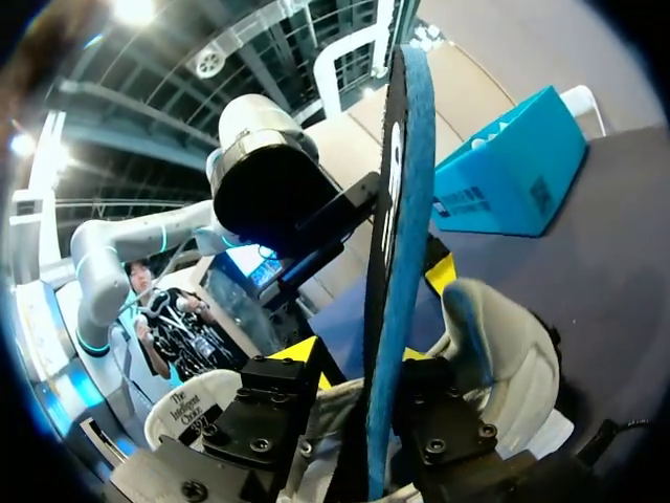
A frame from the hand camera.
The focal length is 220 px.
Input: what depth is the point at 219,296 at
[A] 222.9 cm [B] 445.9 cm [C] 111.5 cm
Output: [A] 222.9 cm
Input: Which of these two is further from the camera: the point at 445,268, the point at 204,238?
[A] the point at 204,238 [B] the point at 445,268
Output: [A] the point at 204,238
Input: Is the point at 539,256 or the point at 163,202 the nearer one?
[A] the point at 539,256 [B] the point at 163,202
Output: [A] the point at 539,256
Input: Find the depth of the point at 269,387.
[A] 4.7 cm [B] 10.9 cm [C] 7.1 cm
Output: [C] 7.1 cm
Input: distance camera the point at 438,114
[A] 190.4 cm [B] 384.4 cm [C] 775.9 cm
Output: [A] 190.4 cm
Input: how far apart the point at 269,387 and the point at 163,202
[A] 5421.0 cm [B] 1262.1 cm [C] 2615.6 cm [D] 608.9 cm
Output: [D] 608.9 cm
